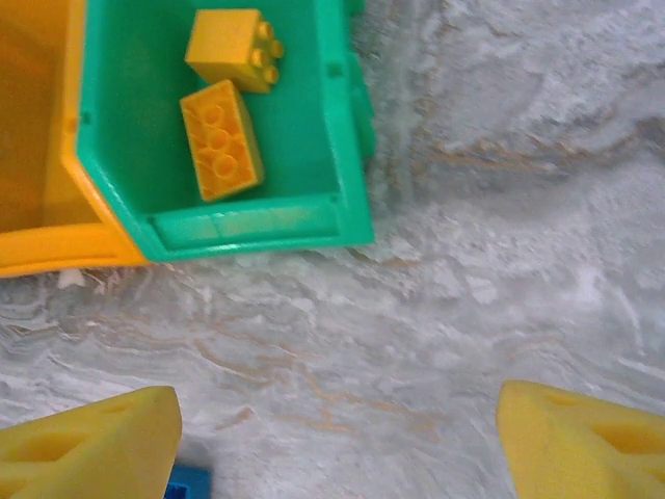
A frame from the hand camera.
**Quick one: the spot at (159, 472) or the spot at (623, 174), which is farther out from the camera?**
spot at (623, 174)

**Quick one: the spot at (33, 95) or the spot at (271, 175), which is farther out from the camera?**
spot at (33, 95)

**Quick one: the spot at (91, 242) or the spot at (92, 470), which is farther out from the camera?**
spot at (91, 242)

